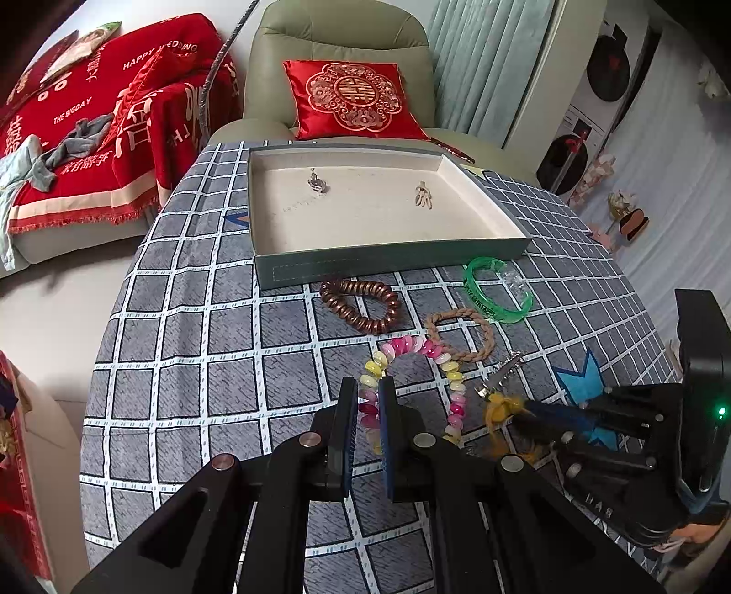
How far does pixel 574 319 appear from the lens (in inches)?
10.45

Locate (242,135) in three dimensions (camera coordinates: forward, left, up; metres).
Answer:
(0.500, 0.285, 0.402)

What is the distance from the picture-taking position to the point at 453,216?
0.322 meters

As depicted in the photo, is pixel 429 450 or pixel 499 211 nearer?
pixel 429 450

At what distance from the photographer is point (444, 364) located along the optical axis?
15.4 cm

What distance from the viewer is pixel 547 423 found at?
0.148m

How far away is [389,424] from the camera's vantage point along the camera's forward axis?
0.088 meters

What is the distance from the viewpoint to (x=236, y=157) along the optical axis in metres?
0.333

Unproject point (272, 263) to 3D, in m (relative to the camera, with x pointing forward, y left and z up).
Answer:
(0.186, 0.067, 0.034)

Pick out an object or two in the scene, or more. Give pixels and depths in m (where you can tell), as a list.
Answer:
- copper spiral tie (361, 304)
- grey-green tray (389, 260): 0.227 m
- green bangle (498, 288)
- braided brown ring (462, 331)

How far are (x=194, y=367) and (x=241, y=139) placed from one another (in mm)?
550

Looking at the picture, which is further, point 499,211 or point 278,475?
point 499,211

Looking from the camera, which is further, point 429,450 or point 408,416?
point 408,416

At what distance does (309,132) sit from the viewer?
66.9 centimetres

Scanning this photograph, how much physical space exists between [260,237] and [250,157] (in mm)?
138

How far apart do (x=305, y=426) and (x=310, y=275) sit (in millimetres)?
110

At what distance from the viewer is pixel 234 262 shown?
0.217 meters

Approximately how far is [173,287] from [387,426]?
20.4 cm
